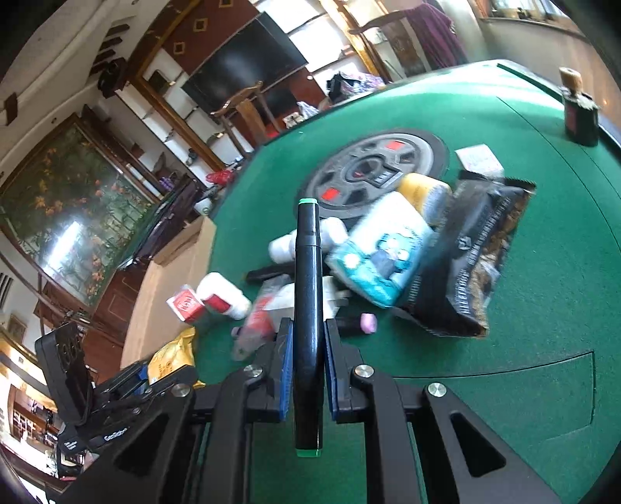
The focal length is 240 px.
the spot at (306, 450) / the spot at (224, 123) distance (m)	1.168
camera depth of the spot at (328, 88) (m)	1.630
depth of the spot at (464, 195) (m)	0.135
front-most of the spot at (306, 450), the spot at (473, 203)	spot at (306, 450)
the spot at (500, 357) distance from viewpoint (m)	0.103
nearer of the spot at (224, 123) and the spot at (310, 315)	spot at (310, 315)
